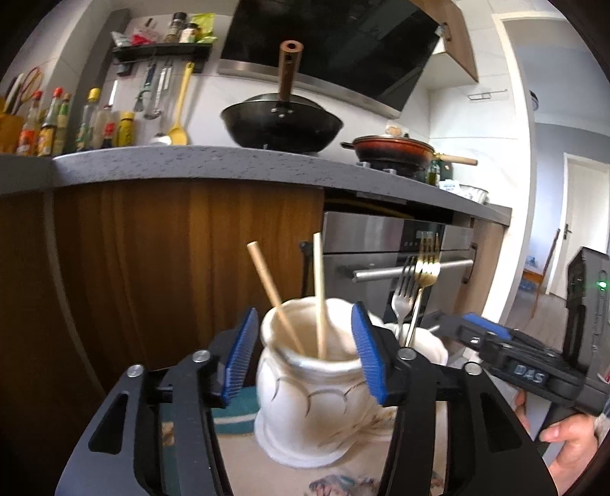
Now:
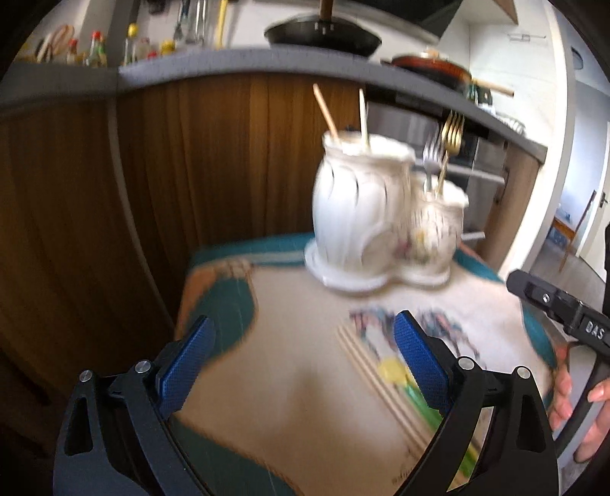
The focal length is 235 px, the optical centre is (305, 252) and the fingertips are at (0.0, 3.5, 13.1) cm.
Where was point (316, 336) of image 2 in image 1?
out of view
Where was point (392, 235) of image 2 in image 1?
[354, 428]
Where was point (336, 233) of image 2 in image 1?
[286, 431]
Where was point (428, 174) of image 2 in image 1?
[399, 322]
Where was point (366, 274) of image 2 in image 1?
[326, 450]
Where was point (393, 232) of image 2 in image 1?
[356, 426]
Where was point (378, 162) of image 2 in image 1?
[333, 376]
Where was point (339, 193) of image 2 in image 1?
[285, 403]
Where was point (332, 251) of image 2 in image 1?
[283, 439]
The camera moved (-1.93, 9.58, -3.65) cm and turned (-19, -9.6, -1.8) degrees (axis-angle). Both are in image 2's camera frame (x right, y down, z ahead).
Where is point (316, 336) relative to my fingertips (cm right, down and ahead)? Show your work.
Same point in image 1: out of view, so can't triangulate
Depth by eye ≈ 20.3 cm
Right of the camera ≈ 1.0 cm
Down from the camera ≈ 7.6 cm
Offset = (right, down, depth) − fingertips = (1.0, 7.6, 20.3) − (0.0, 3.5, 13.1) = (1.0, 4.1, 7.2) cm
Would closing now pinch that exact spot? no
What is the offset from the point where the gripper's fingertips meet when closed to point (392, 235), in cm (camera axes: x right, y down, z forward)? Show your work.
Same point in image 1: (354, 428)
Lens distortion: too large to triangulate
Depth by eye ≈ 19.9 cm
Right of the camera ≈ 7.7 cm
Down from the camera ≈ -1.4 cm
Offset = (right, down, depth) − fingertips = (7.7, -1.4, 19.9) − (0.0, 3.5, 13.1) = (7.7, -4.9, 6.8) cm
Would closing now pinch that exact spot? no
